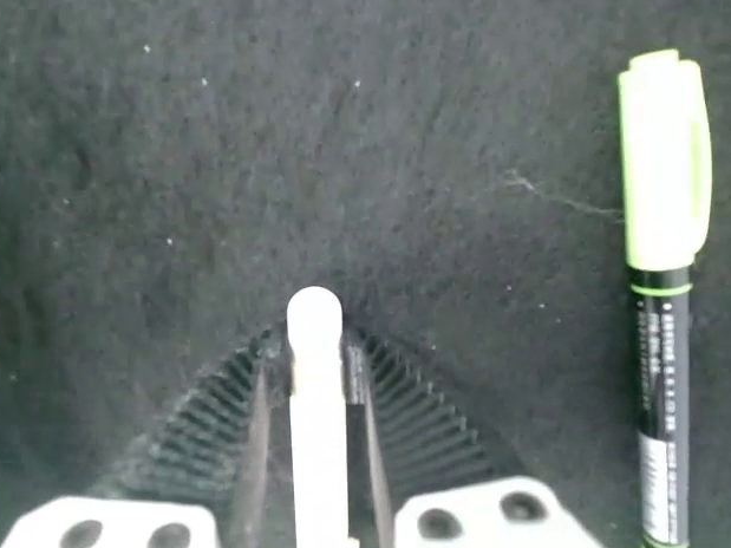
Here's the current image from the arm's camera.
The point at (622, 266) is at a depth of 11.8 cm.
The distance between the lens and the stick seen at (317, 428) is 12.2 cm.
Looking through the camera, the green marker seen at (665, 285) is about 10.9 cm away.
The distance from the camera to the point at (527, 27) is 10.5 cm.
